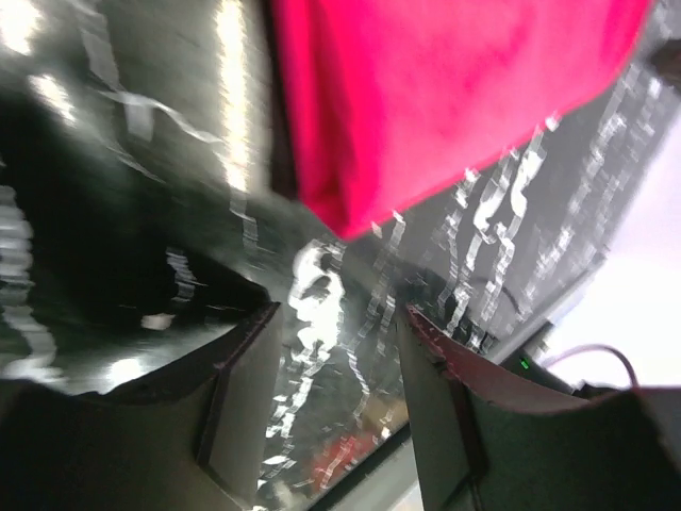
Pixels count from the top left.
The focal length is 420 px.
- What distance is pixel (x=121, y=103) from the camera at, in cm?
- ~9 centimetres
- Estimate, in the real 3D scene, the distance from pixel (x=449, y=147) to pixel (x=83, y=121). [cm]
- ~10 centimetres
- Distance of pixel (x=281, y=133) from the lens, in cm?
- ~12 centimetres
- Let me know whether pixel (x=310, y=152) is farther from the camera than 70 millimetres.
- yes
